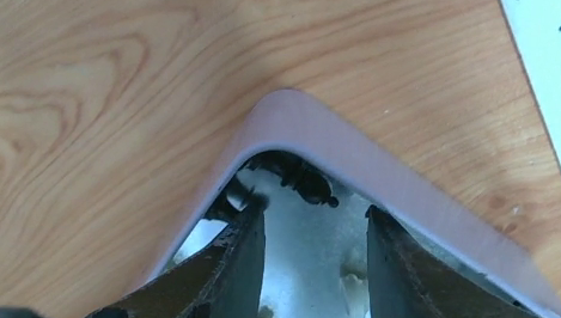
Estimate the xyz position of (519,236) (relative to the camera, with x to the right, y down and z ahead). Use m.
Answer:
(0.082, 0.027, 0.172)

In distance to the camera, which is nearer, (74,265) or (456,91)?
(456,91)

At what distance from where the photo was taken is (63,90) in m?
0.167

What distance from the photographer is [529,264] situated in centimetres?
17.2

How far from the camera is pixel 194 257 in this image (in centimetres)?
10.3

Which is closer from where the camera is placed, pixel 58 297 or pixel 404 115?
pixel 404 115

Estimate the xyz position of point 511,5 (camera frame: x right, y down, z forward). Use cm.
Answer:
(6.7, -4.5, 14.5)

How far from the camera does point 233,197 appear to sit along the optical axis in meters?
0.174

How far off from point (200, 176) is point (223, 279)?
3.30 inches

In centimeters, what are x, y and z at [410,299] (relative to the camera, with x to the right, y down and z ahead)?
(2.1, 2.3, 8.2)

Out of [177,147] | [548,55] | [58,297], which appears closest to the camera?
[548,55]

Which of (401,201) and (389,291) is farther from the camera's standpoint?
(401,201)

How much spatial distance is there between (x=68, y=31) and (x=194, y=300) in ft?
0.361

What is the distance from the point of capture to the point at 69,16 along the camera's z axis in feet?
0.520

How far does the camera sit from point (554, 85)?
0.152 m

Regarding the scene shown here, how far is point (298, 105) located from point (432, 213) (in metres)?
0.054

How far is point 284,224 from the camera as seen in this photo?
0.176m

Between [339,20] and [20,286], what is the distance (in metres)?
0.147

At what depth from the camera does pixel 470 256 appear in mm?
159

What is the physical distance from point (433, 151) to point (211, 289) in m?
0.100

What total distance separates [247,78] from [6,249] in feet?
0.350

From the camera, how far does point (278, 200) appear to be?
0.567ft

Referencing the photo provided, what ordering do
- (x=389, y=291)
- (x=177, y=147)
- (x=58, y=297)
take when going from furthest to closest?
(x=58, y=297)
(x=177, y=147)
(x=389, y=291)
